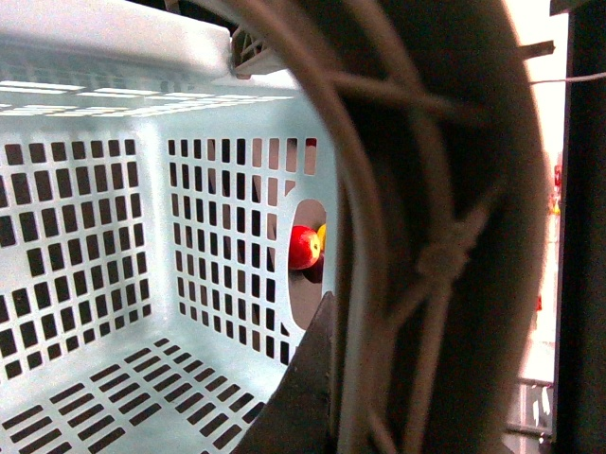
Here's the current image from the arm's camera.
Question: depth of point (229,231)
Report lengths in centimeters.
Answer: It's 30.8 centimeters away.

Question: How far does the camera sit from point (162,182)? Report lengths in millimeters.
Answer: Roughly 331 millimeters.

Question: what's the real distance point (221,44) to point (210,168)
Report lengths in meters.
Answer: ~0.186 meters

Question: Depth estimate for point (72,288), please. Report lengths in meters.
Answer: 0.297 meters from the camera.

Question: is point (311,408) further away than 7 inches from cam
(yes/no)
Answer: no

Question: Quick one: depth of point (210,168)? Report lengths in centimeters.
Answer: That's 30.3 centimeters.

